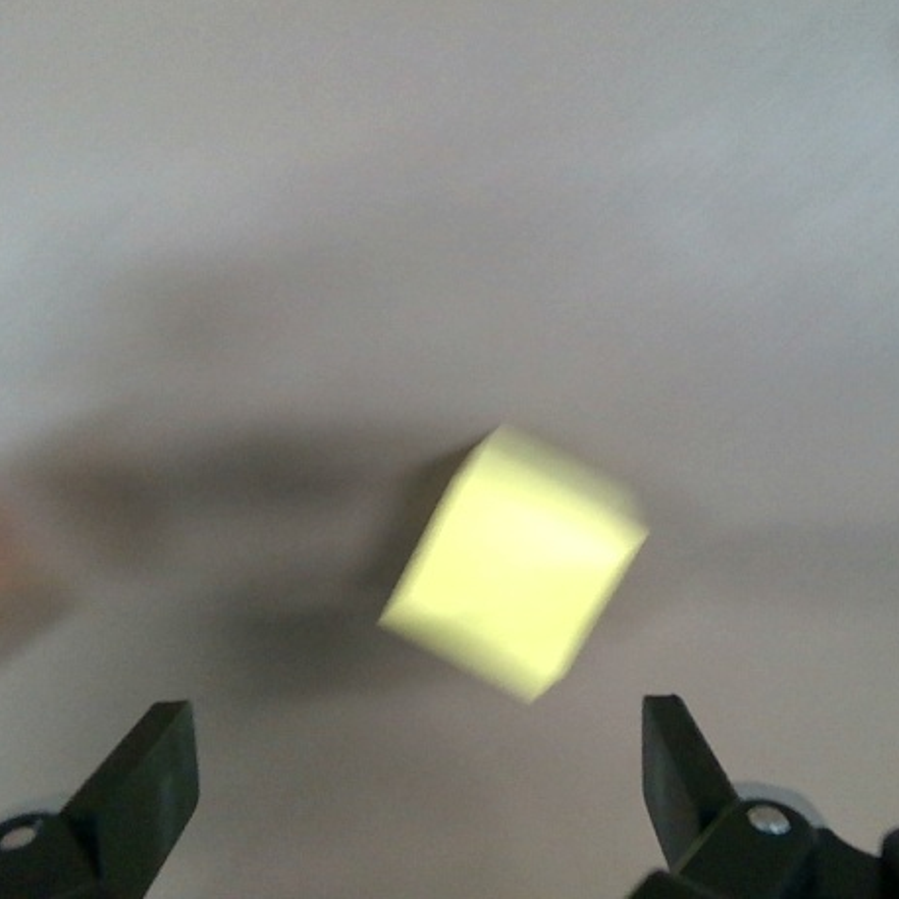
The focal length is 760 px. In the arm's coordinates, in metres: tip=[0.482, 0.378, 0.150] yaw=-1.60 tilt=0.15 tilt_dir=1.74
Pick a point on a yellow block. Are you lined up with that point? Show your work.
Yellow block: pixel (527, 550)
Going straight down, the gripper lands at: (472, 581)
Gap right in the image ≈ 0.018 m
Gap up in the image ≈ 0.011 m
Image right, in the arm's axes = (cos(yaw), sin(yaw)) = (cos(-1.60), sin(-1.60)) = (-0.029, -1.000)
Image up, in the arm's axes = (-sin(yaw), cos(yaw)) = (1.000, -0.029)
Move = gap right × image right + gap up × image up = 0.018 × (-0.029, -1.000) + 0.011 × (1.000, -0.029) = (0.010, -0.018) m
Target = tip + move = (0.482, 0.378) + (0.010, -0.018) = (0.492, 0.360) m
Length of the move = √(0.010² + (-0.018)²) = 0.021 m
Lined up (within 0.02 m)? 0.021 ≥ 0.02, so no
